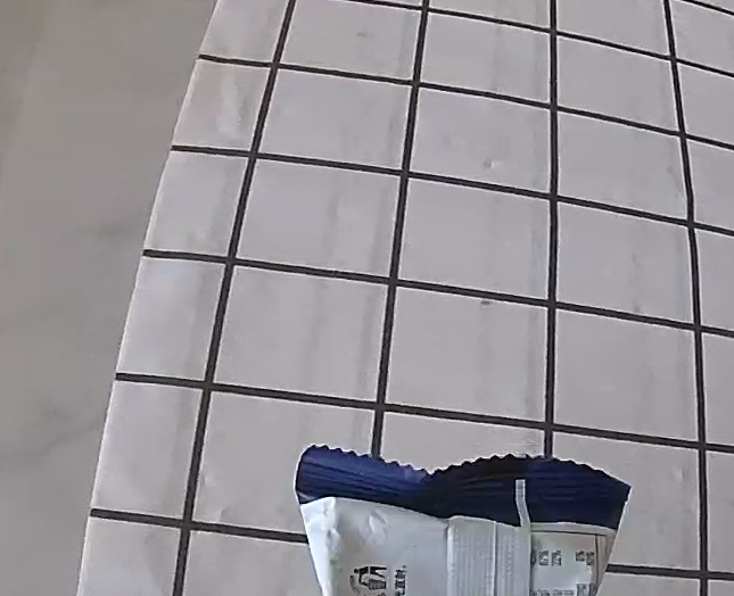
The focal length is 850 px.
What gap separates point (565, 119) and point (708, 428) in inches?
4.46

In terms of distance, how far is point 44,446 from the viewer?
21.7cm

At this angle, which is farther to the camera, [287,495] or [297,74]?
[297,74]

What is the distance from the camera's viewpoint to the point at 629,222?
26.2 centimetres

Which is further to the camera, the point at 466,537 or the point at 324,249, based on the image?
the point at 324,249

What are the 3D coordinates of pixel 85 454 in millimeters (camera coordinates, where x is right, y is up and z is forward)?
(-76, -40, 217)

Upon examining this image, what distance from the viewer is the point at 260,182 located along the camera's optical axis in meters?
0.257

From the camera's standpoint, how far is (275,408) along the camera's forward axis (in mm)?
226

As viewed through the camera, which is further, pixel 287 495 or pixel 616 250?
pixel 616 250

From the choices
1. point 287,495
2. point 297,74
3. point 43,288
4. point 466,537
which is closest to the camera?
point 466,537

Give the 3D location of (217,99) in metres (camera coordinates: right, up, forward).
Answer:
(-0.049, 0.065, 0.271)

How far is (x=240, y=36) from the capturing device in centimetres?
28.4

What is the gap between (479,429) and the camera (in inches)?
8.96

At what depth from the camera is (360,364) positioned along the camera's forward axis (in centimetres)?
23.4

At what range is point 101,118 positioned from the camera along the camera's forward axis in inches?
10.48

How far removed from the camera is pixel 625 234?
26.0 cm

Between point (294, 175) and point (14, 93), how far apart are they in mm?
105

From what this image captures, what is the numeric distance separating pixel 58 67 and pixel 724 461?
0.823 feet

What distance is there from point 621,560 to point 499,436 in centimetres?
4.8

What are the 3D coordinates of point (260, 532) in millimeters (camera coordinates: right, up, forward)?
(-28, -59, 211)

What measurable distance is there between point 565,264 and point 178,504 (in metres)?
0.132

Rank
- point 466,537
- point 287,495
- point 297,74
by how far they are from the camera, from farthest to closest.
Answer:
point 297,74 > point 287,495 > point 466,537

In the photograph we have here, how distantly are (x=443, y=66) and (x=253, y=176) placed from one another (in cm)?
7.8
